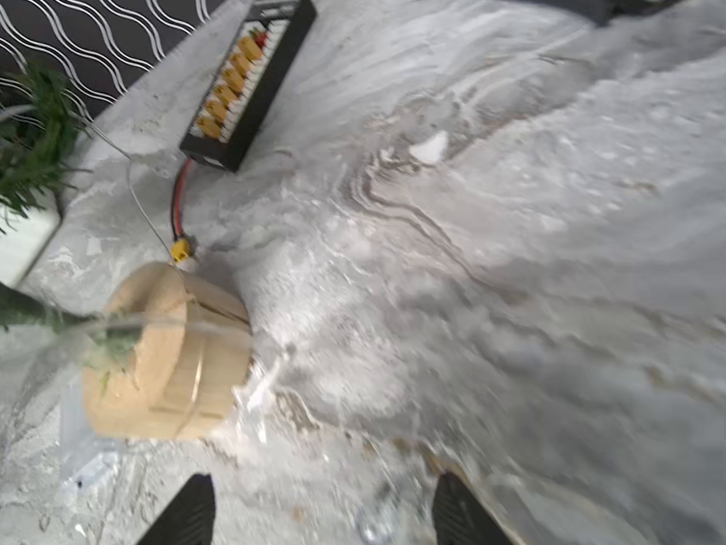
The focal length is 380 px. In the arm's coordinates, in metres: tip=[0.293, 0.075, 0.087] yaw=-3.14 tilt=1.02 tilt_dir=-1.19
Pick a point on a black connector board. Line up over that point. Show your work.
Black connector board: pixel (273, 31)
Going straight down, the gripper lands at: (428, 490)
Offset right in the image ≈ -0.088 m
Offset up in the image ≈ 0.312 m
Image right, in the arm's axes = (cos(yaw), sin(yaw)) = (cos(-3.14), sin(-3.14)) = (-1.000, -0.002)
Image up, in the arm's axes = (-sin(yaw), cos(yaw)) = (0.002, -1.000)
Move = offset right × image right + offset up × image up = -0.088 × (-1.000, -0.002) + 0.312 × (0.002, -1.000) = (0.089, -0.312) m
New position = tip + move = (0.293, 0.075) + (0.089, -0.312) = (0.382, -0.237) m
Length of the move = √(0.089² + (-0.312)²) = 0.324 m
Lined up already (within 0.02 m)? 0.324 ≥ 0.02, so no
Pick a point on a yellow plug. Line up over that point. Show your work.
Yellow plug: pixel (183, 251)
Going straight down, the gripper lands at: (428, 490)
Offset right in the image ≈ -0.174 m
Offset up in the image ≈ 0.150 m
Image right, in the arm's axes = (cos(yaw), sin(yaw)) = (cos(-3.14), sin(-3.14)) = (-1.000, -0.002)
Image up, in the arm's axes = (-sin(yaw), cos(yaw)) = (0.002, -1.000)
Move = offset right × image right + offset up × image up = -0.174 × (-1.000, -0.002) + 0.150 × (0.002, -1.000) = (0.174, -0.150) m
New position = tip + move = (0.293, 0.075) + (0.174, -0.150) = (0.467, -0.075) m
Length of the move = √(0.174² + (-0.150)²) = 0.230 m
Lined up already (within 0.02 m)? 0.230 ≥ 0.02, so no
